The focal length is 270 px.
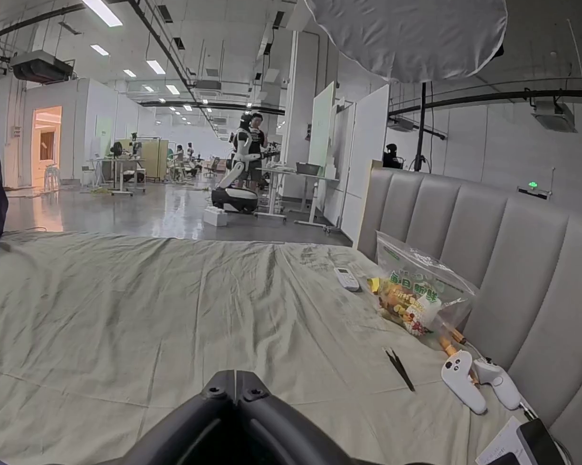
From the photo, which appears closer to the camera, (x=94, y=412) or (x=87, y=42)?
(x=94, y=412)

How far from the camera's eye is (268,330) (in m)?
0.49

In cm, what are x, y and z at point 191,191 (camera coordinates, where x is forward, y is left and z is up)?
(567.0, 218.1, 94.8)

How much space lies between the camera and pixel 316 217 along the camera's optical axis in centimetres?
452.2

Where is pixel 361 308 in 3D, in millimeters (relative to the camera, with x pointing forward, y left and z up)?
(631, -176, -180)

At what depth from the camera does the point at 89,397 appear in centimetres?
23.6

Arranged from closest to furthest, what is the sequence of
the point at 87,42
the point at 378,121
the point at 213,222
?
the point at 378,121 → the point at 213,222 → the point at 87,42

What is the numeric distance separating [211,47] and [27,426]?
828.2cm

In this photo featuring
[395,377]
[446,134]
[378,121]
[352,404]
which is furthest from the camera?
[446,134]

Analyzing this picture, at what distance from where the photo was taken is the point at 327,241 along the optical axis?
3.24 metres

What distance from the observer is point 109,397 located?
9.81 inches

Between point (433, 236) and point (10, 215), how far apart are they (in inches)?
205.40

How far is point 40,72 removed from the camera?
3.71 metres

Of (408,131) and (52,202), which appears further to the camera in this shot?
(408,131)

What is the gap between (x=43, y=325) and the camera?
32.4cm

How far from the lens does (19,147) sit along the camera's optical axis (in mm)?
4345

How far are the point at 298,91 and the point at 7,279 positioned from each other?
612.7 cm

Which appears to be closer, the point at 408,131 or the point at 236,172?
the point at 236,172

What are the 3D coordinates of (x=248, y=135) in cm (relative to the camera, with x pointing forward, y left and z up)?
(387.5, 58.9, 146.1)

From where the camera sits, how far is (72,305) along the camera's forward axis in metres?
0.41

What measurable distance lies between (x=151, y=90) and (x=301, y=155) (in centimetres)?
468.7

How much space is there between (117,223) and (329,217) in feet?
9.85

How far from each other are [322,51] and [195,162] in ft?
13.64
